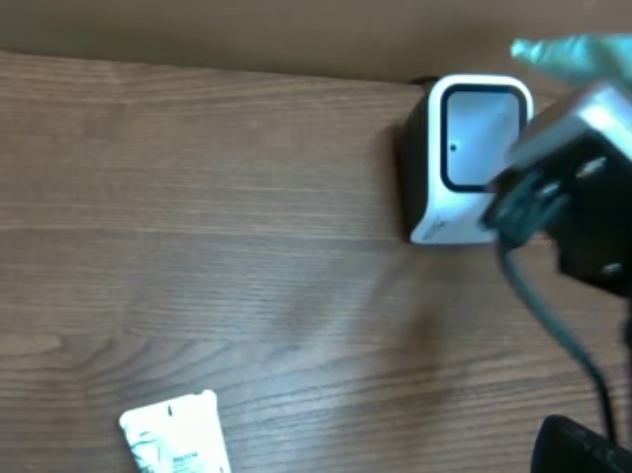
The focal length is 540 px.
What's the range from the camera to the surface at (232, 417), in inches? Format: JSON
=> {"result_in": 16.0}
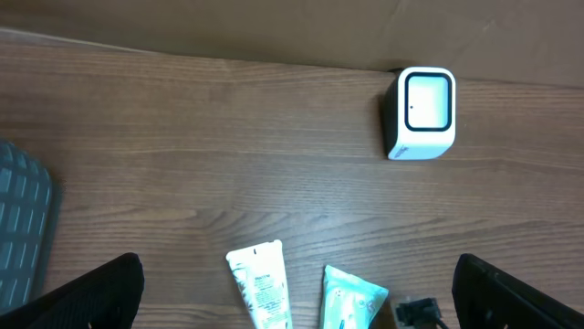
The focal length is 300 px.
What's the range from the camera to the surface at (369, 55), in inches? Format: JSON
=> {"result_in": 19.3}
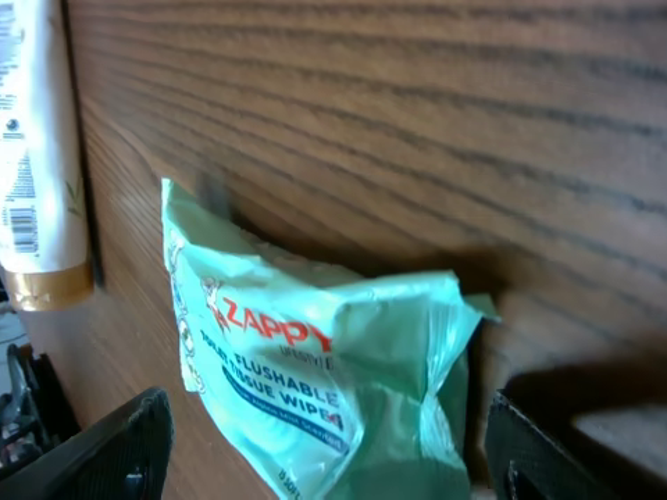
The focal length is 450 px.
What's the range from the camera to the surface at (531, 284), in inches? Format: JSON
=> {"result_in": 3.4}
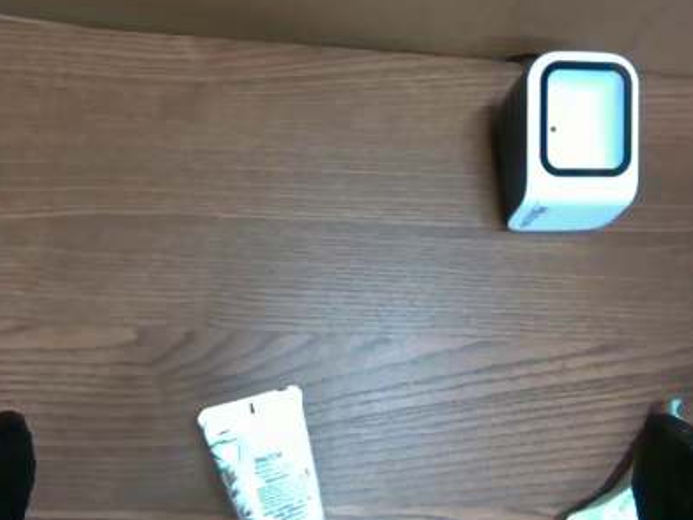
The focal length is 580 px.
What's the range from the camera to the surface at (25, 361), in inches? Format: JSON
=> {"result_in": 15.6}
